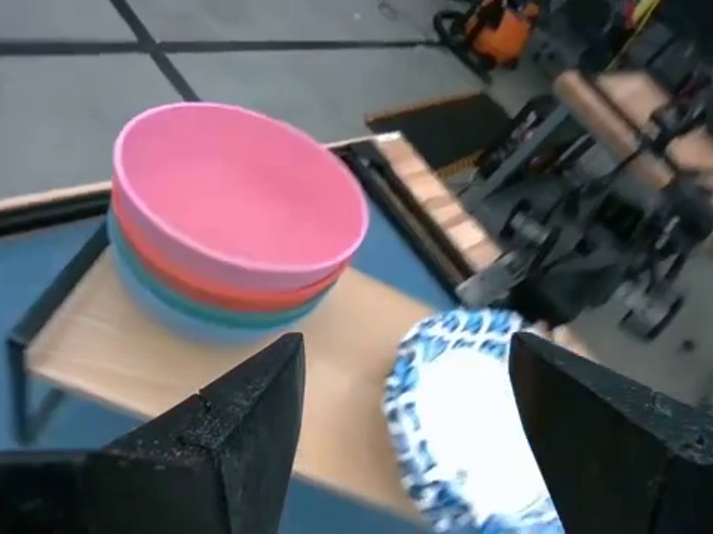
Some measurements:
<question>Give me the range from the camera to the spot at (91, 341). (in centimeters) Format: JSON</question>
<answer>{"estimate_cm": 32}</answer>
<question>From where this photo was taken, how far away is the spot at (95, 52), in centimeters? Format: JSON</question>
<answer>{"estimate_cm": 177}</answer>
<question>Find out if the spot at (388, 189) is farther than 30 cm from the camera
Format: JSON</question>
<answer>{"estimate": true}</answer>
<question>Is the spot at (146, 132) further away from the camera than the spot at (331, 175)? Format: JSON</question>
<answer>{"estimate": false}</answer>
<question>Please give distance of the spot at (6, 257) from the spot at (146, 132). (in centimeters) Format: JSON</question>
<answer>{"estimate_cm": 23}</answer>
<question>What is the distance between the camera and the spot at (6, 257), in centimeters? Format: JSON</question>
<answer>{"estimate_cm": 41}</answer>
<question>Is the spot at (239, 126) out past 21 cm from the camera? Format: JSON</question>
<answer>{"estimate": true}</answer>
